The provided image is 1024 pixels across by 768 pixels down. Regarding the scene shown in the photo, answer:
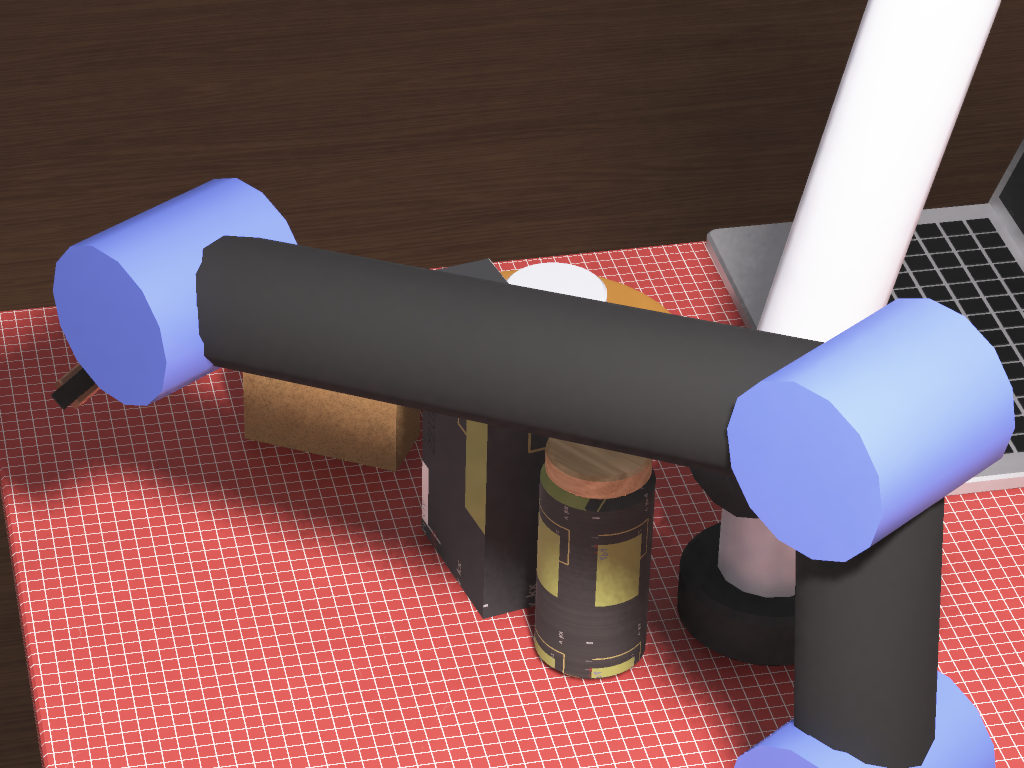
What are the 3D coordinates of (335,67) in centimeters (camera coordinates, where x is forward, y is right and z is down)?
(416.4, -23.5, -42.1)

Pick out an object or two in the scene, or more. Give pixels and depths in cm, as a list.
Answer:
- jar (593, 559): 168.5 cm

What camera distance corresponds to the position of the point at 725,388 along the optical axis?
4.515 feet

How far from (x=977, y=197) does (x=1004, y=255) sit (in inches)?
73.11

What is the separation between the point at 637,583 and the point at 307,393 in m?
0.281

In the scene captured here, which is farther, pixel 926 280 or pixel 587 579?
pixel 926 280

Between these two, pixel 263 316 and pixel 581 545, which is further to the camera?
pixel 581 545

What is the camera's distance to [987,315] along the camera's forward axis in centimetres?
203.2

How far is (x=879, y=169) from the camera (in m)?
1.548

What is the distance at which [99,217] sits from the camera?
12.590ft

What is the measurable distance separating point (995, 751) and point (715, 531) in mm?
210

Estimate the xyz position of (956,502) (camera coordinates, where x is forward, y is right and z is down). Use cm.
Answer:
(188.5, 26.8, 7.1)

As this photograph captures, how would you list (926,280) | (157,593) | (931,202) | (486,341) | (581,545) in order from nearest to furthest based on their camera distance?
1. (486,341)
2. (581,545)
3. (157,593)
4. (926,280)
5. (931,202)

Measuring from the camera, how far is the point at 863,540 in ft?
4.387

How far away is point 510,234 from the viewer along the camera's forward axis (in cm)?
382.8

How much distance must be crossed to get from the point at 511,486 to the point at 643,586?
0.093m

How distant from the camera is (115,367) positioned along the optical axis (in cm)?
155.2

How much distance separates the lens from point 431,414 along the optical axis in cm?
178.8
